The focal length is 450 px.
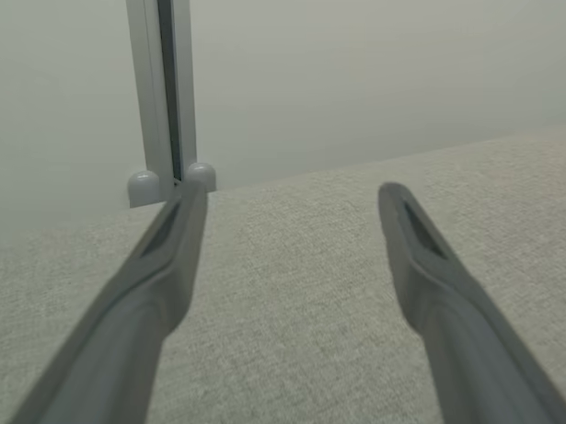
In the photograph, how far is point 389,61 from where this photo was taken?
2.004 ft

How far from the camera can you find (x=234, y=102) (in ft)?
1.849

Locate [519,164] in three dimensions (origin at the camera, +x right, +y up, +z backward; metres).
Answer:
(0.183, 0.037, -0.338)

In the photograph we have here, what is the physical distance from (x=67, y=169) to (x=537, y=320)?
50.7cm

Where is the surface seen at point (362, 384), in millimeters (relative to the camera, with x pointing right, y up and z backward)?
(29, -63, -169)

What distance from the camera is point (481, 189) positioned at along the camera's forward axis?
0.975ft

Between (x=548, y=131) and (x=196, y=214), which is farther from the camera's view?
(x=548, y=131)

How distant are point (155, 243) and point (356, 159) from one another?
24.39 inches

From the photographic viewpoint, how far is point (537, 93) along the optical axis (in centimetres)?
75.2

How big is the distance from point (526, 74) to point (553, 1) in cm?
12.0

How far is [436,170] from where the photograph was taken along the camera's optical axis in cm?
33.0

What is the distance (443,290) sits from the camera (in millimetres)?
80

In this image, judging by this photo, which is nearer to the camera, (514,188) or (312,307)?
(312,307)

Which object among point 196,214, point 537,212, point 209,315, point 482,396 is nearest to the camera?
point 482,396

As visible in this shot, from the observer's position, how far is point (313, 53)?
56.5cm

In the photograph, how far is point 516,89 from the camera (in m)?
0.731

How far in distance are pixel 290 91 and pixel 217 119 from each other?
0.335ft

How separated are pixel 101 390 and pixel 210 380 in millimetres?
113

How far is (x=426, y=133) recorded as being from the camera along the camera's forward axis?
0.710 m

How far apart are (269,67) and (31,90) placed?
0.873 feet

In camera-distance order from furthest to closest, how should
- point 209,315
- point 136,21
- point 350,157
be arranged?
point 350,157 > point 136,21 > point 209,315

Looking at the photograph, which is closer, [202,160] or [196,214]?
[196,214]

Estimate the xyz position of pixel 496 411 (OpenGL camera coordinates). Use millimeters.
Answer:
(29, -28, -63)
